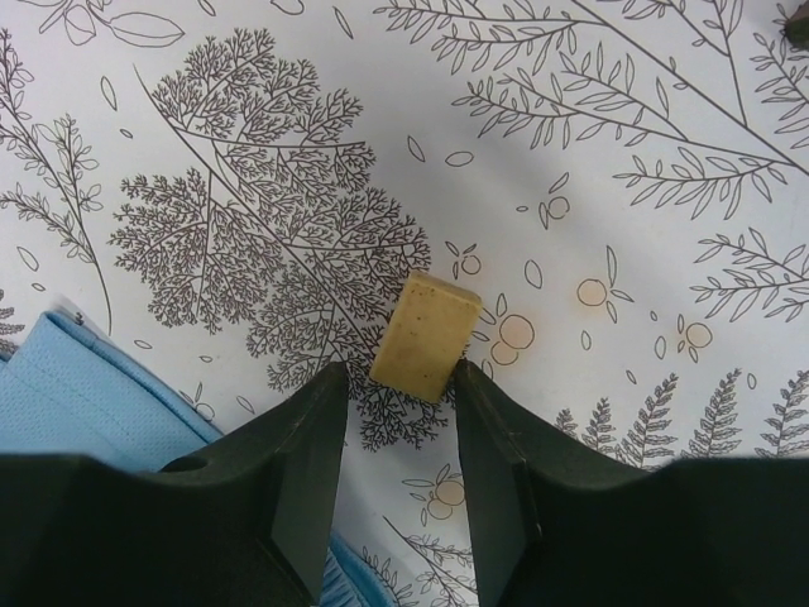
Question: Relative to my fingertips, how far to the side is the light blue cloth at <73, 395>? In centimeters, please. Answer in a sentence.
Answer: To line the gripper up with the light blue cloth at <73, 395>, it needs to move 10.4 cm to the left.

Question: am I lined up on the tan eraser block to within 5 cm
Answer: Yes

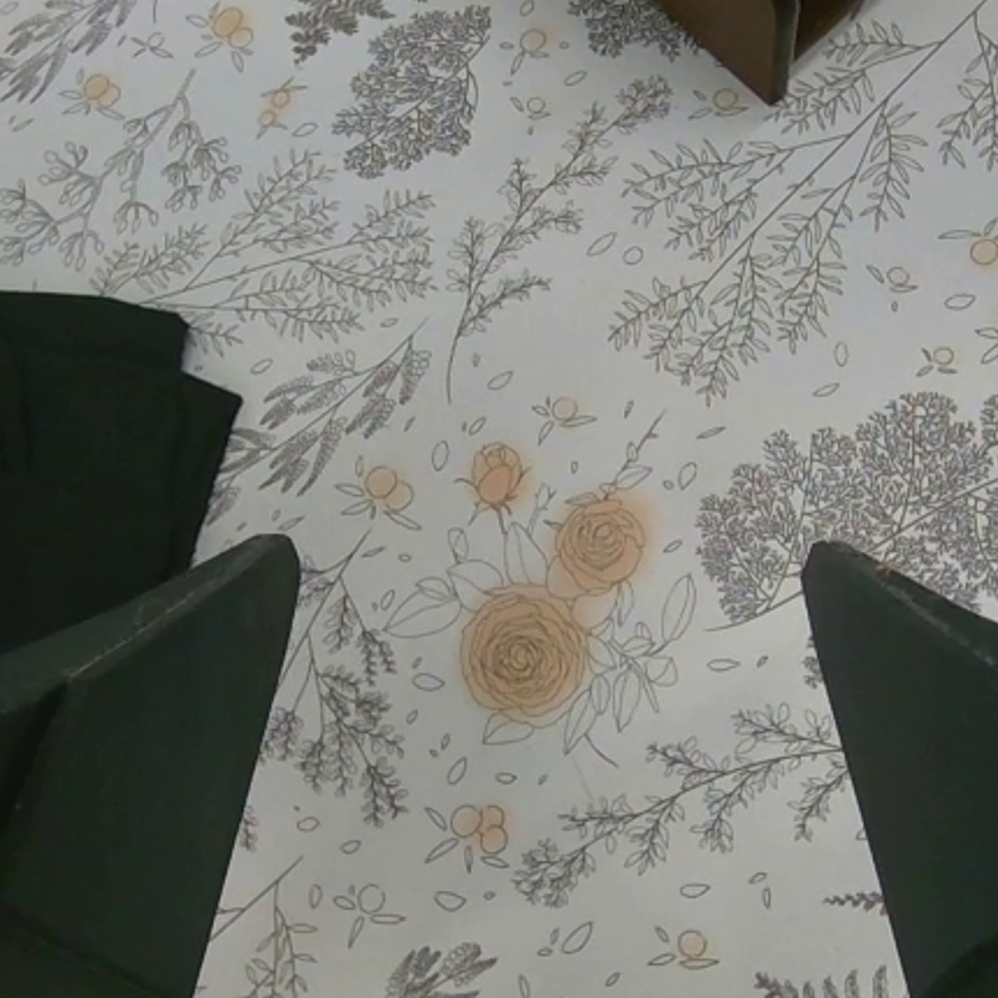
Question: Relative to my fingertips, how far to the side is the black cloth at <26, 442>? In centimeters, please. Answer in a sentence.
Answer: To line the gripper up with the black cloth at <26, 442>, it needs to move 18.0 cm to the left.

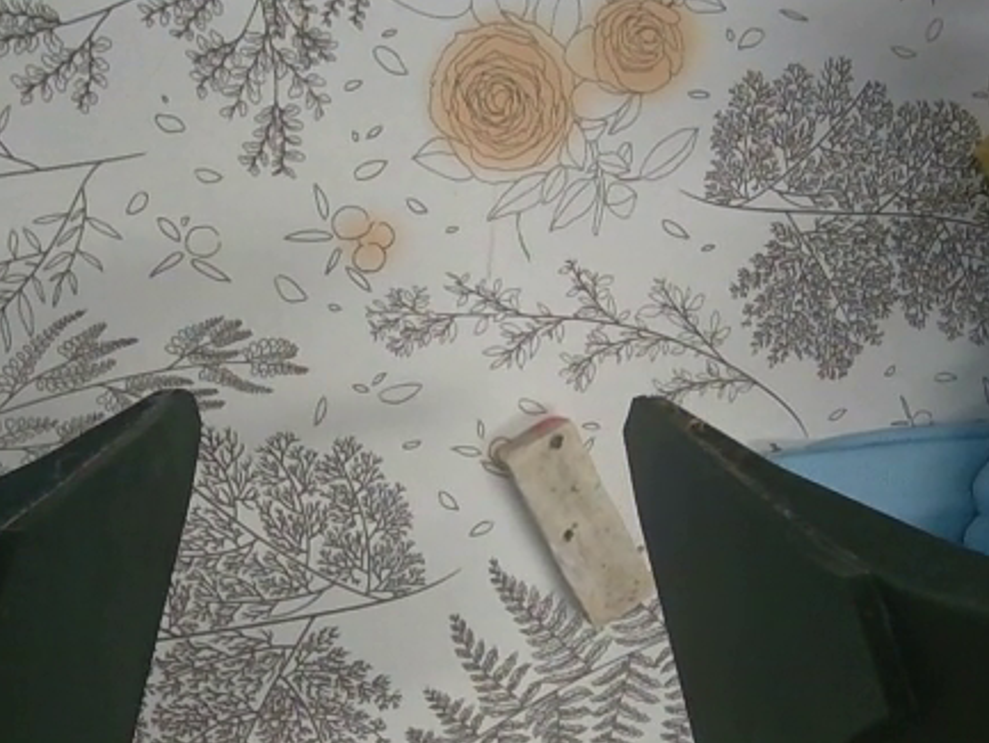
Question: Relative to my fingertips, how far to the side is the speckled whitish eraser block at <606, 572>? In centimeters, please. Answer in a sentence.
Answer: To line the gripper up with the speckled whitish eraser block at <606, 572>, it needs to move 5.1 cm to the right.

